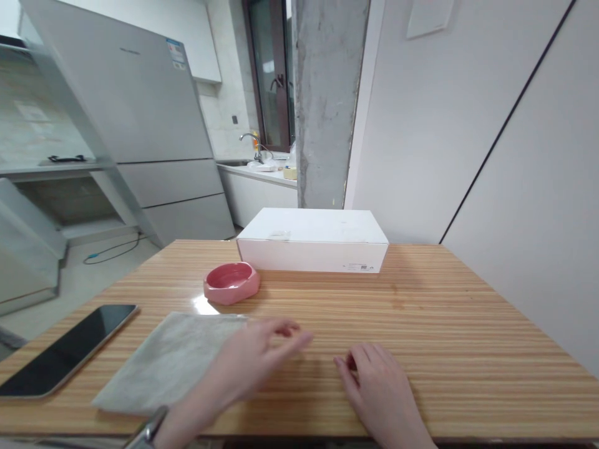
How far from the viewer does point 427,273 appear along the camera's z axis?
47.1 centimetres

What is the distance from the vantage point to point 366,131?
0.609m

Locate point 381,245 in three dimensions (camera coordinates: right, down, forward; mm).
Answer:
(188, 62, 427)

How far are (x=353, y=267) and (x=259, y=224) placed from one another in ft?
0.912

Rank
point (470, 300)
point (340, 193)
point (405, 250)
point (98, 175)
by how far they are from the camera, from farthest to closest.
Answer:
point (98, 175) → point (340, 193) → point (405, 250) → point (470, 300)

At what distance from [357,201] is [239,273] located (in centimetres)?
54.1

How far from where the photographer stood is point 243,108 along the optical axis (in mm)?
1885

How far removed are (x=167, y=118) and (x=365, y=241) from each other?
1457 millimetres

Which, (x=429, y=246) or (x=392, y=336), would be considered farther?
(x=429, y=246)

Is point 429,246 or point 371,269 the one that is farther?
point 429,246

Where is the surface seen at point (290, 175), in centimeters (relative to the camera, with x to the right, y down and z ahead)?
(-4.5, -37.0, 110.7)

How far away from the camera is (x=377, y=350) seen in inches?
10.90

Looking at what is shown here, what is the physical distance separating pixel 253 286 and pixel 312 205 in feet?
1.855

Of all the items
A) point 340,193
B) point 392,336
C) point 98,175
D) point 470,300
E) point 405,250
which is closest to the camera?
point 392,336

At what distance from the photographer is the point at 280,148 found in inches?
78.89

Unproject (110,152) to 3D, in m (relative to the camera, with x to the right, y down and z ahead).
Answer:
(-0.998, -0.512, 1.144)

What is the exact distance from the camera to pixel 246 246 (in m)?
0.466

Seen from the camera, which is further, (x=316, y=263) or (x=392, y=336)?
(x=316, y=263)

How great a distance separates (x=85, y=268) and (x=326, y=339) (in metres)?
2.360

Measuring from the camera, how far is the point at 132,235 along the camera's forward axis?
2179mm

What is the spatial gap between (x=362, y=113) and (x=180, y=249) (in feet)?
2.566

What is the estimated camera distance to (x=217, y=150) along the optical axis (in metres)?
2.615

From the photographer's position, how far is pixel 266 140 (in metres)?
2.064
